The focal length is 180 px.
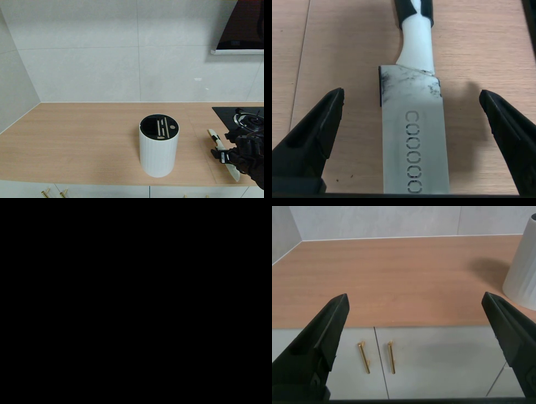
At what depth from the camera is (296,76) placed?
0.491 feet

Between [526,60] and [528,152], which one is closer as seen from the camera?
[528,152]

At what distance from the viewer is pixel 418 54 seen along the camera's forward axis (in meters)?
0.139

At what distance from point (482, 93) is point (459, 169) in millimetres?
58

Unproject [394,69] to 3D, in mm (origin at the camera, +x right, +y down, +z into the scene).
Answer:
(-7, -22, 134)

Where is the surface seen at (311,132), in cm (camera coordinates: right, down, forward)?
(-4.5, 1.6, 8.5)

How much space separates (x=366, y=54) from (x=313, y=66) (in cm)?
4.7

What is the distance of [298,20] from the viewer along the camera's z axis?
0.169 meters

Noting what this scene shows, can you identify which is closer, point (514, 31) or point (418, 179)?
point (418, 179)

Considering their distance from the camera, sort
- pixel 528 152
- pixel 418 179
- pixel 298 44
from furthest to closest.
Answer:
pixel 298 44 → pixel 418 179 → pixel 528 152

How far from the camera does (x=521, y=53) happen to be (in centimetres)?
16.7

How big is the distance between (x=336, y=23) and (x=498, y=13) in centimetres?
16.0

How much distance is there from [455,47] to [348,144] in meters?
0.125

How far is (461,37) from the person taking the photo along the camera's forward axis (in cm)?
17.0

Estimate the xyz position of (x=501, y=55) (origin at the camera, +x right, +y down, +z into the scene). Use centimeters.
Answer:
(9.0, -4.0, 16.6)

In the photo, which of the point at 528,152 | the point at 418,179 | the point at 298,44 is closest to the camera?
the point at 528,152

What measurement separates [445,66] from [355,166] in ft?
0.357

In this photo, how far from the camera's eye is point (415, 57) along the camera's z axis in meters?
0.139

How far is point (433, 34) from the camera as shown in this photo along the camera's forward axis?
0.556 feet

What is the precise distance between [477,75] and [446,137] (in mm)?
62

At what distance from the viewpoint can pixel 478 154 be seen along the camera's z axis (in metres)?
0.136

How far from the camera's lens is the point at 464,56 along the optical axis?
0.164 meters

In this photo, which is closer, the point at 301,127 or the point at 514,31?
the point at 301,127
